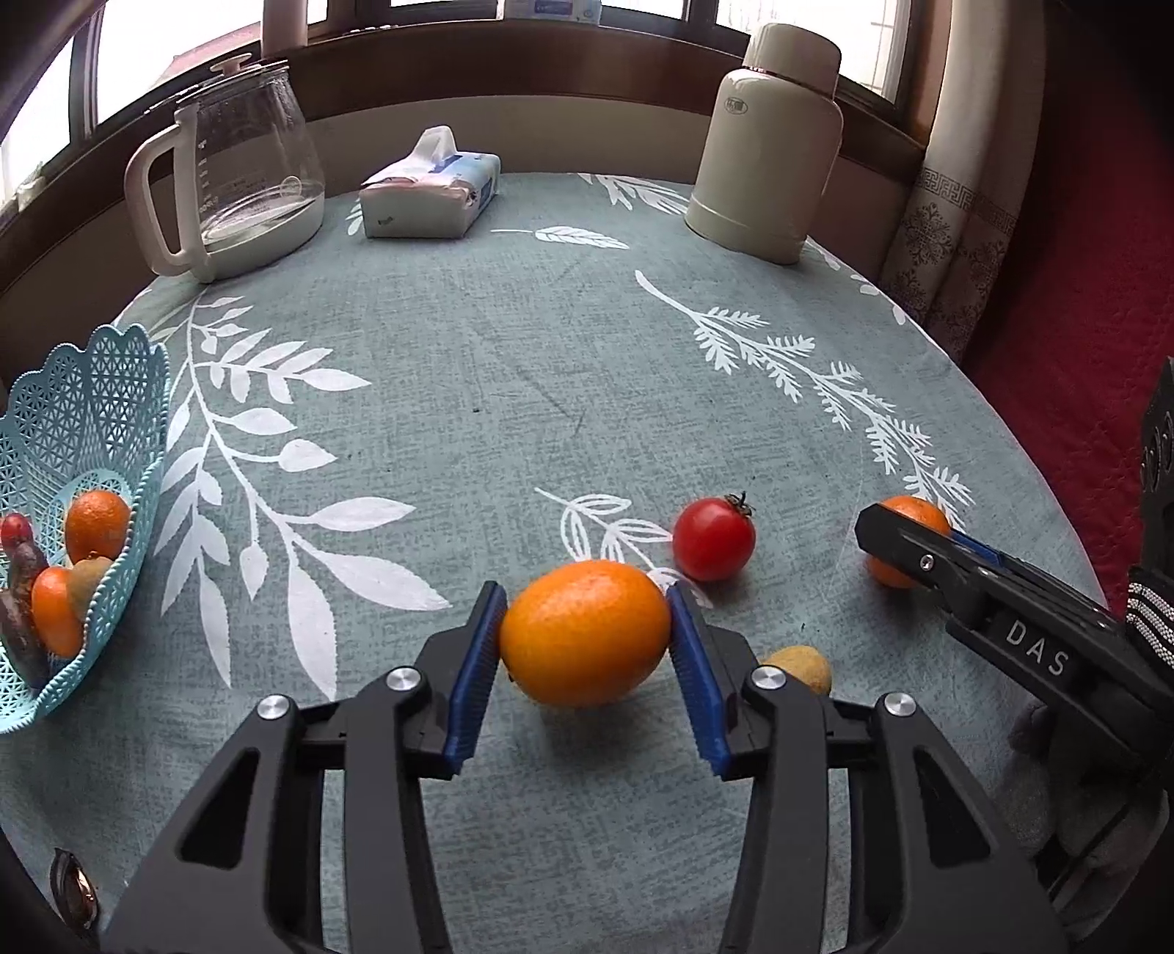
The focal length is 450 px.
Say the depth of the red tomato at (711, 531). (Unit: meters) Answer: around 0.145 m
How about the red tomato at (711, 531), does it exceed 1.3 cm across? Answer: yep
